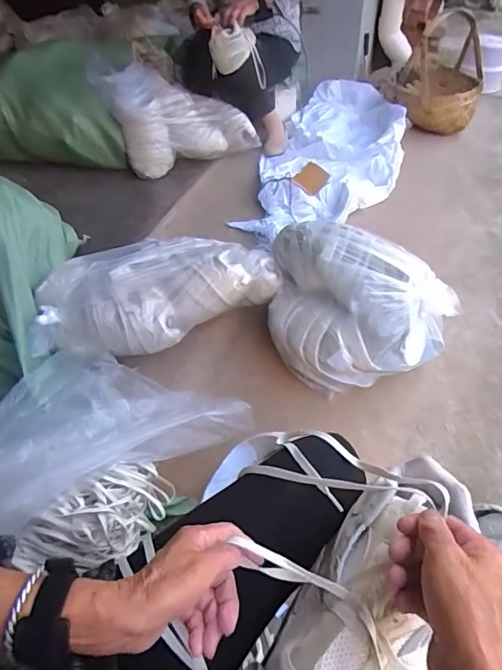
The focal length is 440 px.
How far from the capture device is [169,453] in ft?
2.67

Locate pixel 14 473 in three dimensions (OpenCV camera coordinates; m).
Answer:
(-0.384, 0.225, 0.719)

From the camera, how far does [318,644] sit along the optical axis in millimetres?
325

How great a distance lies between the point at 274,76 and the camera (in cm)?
181.6

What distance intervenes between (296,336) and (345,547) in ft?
1.97

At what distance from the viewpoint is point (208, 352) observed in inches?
41.81

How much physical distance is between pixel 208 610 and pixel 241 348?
0.73 m

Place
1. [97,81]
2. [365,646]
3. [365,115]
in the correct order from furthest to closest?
[365,115] > [97,81] > [365,646]

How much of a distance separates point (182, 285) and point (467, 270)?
2.666ft

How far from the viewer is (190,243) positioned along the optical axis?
111.8 centimetres

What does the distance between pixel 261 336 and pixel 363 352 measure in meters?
0.28

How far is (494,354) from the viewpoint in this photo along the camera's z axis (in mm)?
1032

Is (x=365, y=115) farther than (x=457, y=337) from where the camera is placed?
Yes

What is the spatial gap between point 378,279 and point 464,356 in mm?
331

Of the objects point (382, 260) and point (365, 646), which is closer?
point (365, 646)

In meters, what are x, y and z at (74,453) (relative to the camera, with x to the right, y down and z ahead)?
(-0.300, 0.200, 0.751)

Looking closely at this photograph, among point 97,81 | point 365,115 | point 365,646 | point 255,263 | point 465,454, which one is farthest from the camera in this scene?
point 365,115

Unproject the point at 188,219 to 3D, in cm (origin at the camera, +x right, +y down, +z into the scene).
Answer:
(-21.2, -38.9, 149.4)

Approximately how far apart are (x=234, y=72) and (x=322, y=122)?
456 mm

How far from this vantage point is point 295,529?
41.8 centimetres

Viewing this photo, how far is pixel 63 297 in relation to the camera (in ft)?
3.28

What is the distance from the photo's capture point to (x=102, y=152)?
5.641ft

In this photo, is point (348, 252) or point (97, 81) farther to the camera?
point (97, 81)
